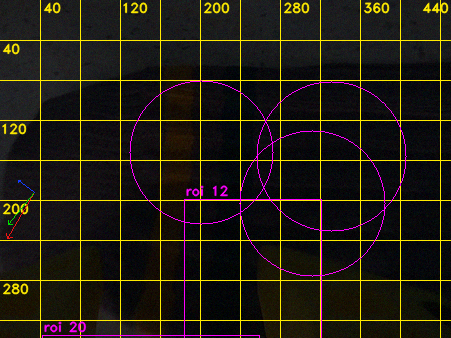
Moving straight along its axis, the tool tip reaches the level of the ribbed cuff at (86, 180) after 2.9 cm.
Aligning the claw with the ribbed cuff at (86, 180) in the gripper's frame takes 2.9 cm left and 0.6 cm up.
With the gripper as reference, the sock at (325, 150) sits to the right.
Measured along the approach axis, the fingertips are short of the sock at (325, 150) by 2.7 cm.
